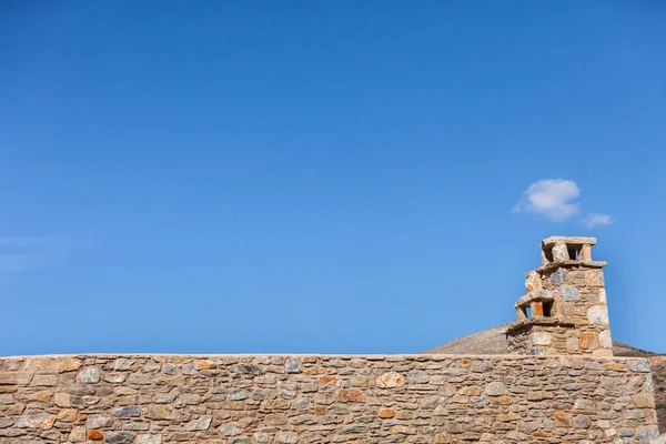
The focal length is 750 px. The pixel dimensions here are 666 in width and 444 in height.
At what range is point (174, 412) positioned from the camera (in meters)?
10.0

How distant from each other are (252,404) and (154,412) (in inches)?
51.3

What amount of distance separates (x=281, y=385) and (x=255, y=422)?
60 centimetres

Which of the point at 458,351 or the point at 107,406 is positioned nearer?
the point at 107,406

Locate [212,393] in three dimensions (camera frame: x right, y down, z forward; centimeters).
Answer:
(-164, 233, 1013)

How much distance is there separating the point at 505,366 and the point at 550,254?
2.30 m

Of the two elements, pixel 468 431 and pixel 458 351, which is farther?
pixel 458 351

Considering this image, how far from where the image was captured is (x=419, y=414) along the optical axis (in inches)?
418

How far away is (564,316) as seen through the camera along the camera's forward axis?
11.6 m

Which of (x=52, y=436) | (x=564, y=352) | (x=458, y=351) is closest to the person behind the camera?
(x=52, y=436)

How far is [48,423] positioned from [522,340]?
7181 mm

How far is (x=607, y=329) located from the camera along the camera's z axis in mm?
11703

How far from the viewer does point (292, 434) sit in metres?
10.2

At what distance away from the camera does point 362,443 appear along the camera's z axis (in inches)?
408

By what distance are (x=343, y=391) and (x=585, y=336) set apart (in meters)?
4.00

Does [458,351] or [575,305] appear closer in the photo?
[575,305]

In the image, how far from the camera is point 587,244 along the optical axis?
39.5 ft

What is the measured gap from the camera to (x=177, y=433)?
9.96 meters

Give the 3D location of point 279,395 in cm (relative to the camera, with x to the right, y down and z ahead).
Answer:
(-74, 240, 1031)

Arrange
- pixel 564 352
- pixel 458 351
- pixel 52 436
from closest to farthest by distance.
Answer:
pixel 52 436
pixel 564 352
pixel 458 351

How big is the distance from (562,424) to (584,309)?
1.89 m

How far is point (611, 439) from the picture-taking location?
1108 centimetres

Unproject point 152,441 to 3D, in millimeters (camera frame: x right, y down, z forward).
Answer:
(-2387, 2901, 9875)
